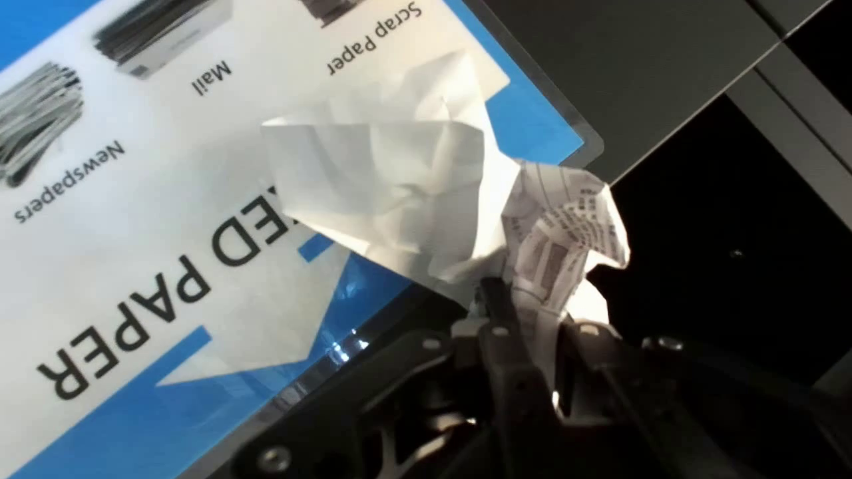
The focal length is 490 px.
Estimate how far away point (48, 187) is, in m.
0.192
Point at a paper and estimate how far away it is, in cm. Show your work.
Pixel: (397, 178)
Endpoints: (322, 102), (593, 266)
Span in the image = √((593 − 322)² + (266 − 102)²) = 317 px
True span ≈ 9.8 cm
Depth = focal length × true span ÷ span in the image = 490 × 9.8 ÷ 317 = 15.1 cm
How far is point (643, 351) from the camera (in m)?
0.121
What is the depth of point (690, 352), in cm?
11.8
